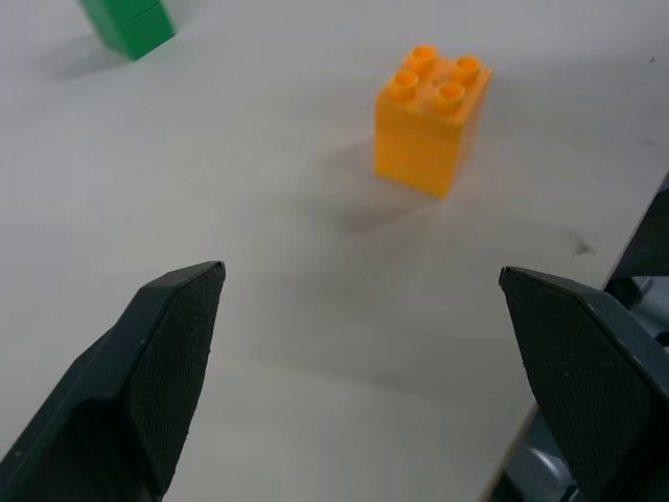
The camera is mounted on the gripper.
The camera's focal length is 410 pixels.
lens-to-pixel (150, 474) distance: 0.06 m
deeper of pixel (608, 415) and pixel (391, 160): Pixel (391, 160)
distant one of pixel (159, 460), pixel (401, 179): Pixel (401, 179)
deeper object, pixel (371, 259) vs pixel (564, 431): Pixel (371, 259)
line length pixel (564, 431) to pixel (159, 460): 0.07 m
